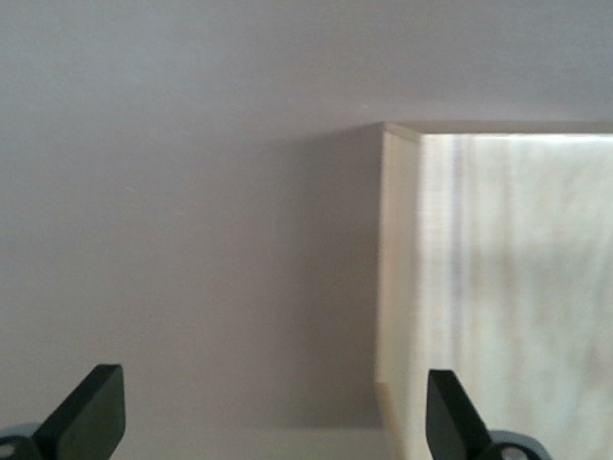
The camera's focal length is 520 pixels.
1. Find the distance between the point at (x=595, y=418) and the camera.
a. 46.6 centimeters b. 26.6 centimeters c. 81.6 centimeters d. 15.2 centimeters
a
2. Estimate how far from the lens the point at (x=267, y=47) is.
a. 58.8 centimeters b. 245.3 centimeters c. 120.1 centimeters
a
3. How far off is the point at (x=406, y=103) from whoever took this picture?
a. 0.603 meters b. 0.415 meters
a
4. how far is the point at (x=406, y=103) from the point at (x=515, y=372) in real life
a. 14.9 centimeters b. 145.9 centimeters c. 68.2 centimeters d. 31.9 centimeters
d
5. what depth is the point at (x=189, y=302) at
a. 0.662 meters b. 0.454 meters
a
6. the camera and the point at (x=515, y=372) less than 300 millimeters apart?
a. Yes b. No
b
